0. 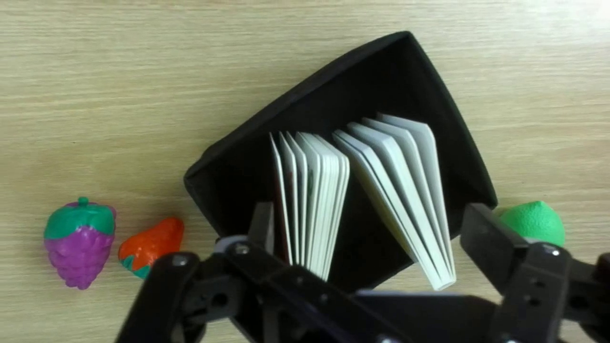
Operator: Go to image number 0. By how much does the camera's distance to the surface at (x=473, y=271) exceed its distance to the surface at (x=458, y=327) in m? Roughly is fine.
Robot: approximately 0.25 m
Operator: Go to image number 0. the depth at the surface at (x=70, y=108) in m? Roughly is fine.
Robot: approximately 0.26 m
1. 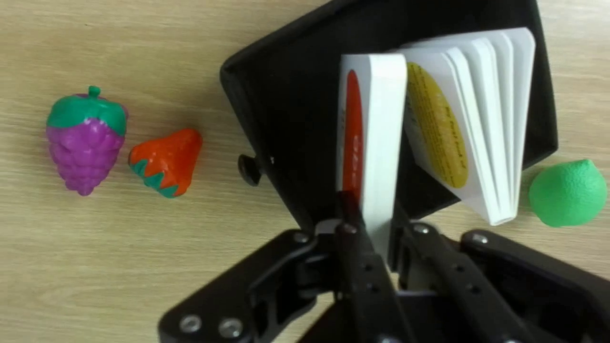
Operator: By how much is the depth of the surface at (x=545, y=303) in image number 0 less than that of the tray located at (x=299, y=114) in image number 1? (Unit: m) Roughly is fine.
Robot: 0.18 m
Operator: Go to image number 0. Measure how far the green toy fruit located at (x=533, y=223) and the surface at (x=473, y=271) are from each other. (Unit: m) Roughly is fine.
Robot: approximately 0.08 m
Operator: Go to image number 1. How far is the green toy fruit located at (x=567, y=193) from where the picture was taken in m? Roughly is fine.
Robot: approximately 0.27 m
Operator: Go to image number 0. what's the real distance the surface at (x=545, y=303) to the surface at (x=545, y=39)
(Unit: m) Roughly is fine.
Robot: approximately 0.27 m
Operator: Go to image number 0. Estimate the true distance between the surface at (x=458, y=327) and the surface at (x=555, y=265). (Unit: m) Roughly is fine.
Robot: approximately 0.05 m
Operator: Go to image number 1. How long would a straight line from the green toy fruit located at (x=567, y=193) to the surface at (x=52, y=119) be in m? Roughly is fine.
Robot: approximately 0.36 m
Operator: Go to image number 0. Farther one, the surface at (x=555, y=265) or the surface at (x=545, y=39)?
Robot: the surface at (x=545, y=39)
